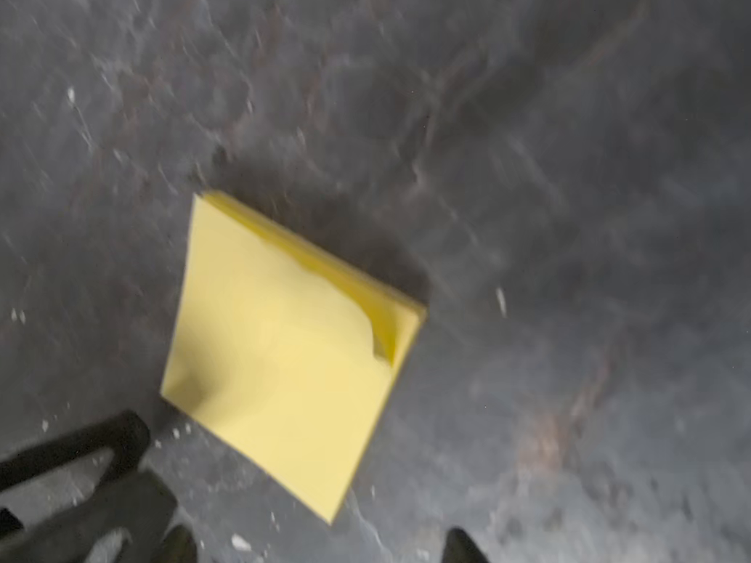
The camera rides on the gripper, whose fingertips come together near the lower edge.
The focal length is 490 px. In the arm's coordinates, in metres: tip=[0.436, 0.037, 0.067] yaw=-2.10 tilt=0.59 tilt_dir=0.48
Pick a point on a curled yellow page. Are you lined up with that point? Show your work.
Curled yellow page: at (293, 334)
Going straight down, the gripper lands at: (427, 419)
Offset right in the picture ≈ -0.040 m
Offset up in the picture ≈ 0.022 m
Picture right, in the arm's axes = (cos(yaw), sin(yaw)) = (cos(-2.10), sin(-2.10)) = (-0.505, -0.863)
Picture up, in the arm's axes = (-sin(yaw), cos(yaw)) = (0.863, -0.505)
Move = offset right × picture right + offset up × picture up = -0.040 × (-0.505, -0.863) + 0.022 × (0.863, -0.505) = (0.039, 0.023) m
New position = tip + move = (0.436, 0.037) + (0.039, 0.023) = (0.475, 0.060) m
Length of the move = √(0.039² + 0.023²) = 0.045 m
Lined up (within 0.02 m)? 0.045 ≥ 0.02, so no
